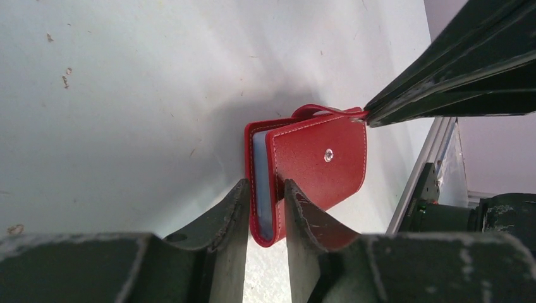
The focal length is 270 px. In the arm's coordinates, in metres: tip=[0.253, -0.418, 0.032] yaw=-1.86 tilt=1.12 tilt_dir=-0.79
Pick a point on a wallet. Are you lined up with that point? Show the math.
Wallet: pixel (306, 148)
Spot straight below the gripper: (266, 184)
Error right in the picture ≈ 0.025 m
Error up in the picture ≈ 0.021 m
Picture right, in the arm's axes = (cos(yaw), sin(yaw)) = (cos(-1.86), sin(-1.86)) = (-0.285, -0.958)
Picture up, in the arm's axes = (-sin(yaw), cos(yaw)) = (0.958, -0.285)
Move = error right × picture right + error up × picture up = 0.025 × (-0.285, -0.958) + 0.021 × (0.958, -0.285) = (0.013, -0.030) m
New position = tip + move = (0.253, -0.418) + (0.013, -0.030) = (0.266, -0.448) m
Distance to move = √(0.013² + (-0.030)²) = 0.033 m
Lined up (within 0.02 m)? 0.033 ≥ 0.02, so no
